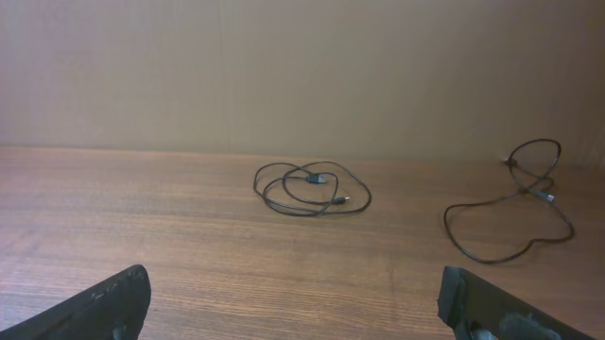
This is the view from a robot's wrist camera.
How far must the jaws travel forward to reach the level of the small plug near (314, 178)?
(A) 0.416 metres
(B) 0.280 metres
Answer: (A) 0.416 metres
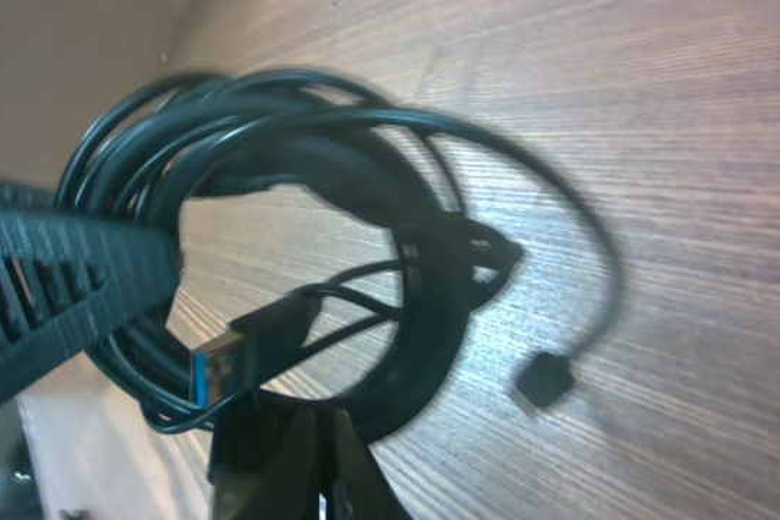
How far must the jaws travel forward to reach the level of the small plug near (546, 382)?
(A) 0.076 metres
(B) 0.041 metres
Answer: (A) 0.076 metres
